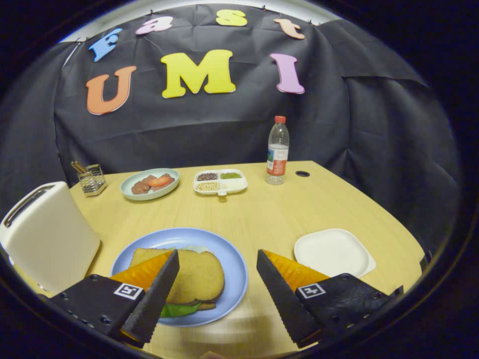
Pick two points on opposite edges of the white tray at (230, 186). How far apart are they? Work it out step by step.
True size ~ 16.6 cm
Edge pixels: (193, 184), (246, 180)
Size in the image = sqrt((246 - 193)**2 + (184 - 180)**2) = 53 px
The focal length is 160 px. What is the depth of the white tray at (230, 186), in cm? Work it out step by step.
Distance from the camera = focal length * true size / size in the image = 160 * 16.6 / 53 = 50.1 cm
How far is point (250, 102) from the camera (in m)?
0.679
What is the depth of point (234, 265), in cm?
19.8
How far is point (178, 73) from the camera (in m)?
0.580
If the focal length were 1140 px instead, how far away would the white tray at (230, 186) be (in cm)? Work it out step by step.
Distance from the camera = focal length * true size / size in the image = 1140 * 16.6 / 53 = 357.1 cm
